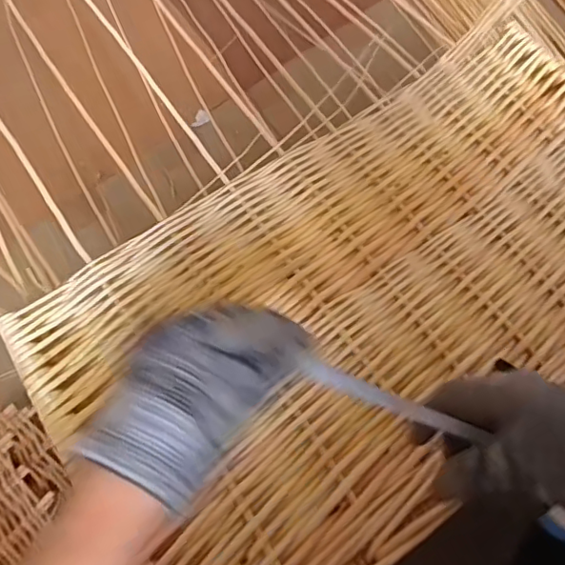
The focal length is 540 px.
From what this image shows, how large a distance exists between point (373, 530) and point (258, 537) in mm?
81

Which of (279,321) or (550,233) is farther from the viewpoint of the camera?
(550,233)

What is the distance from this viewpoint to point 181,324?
29.0 cm

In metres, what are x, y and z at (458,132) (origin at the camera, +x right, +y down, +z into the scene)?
(0.177, -0.150, 0.507)

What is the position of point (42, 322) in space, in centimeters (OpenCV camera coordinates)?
(-18.6, 2.5, 48.7)

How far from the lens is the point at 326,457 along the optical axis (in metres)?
0.44

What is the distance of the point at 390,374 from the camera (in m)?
0.45

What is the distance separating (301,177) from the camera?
0.51m

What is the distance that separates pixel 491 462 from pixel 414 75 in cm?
38.2

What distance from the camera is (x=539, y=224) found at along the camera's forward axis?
469mm

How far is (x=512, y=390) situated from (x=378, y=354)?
0.490ft

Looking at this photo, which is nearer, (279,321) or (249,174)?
(279,321)

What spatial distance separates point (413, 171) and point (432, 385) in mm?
198

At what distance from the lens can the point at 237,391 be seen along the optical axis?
299mm

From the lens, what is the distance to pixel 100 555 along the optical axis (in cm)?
27.4

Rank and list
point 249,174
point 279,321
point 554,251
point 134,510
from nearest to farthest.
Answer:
point 134,510, point 279,321, point 554,251, point 249,174

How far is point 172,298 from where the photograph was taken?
1.596 feet

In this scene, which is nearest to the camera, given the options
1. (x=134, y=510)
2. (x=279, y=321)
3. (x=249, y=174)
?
(x=134, y=510)

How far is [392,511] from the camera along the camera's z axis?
1.377ft

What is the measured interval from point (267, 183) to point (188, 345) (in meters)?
0.26

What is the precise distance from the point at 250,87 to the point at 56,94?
31.6 cm

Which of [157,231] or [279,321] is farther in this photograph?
[157,231]

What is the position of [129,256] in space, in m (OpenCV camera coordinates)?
(-0.128, -0.028, 0.502)
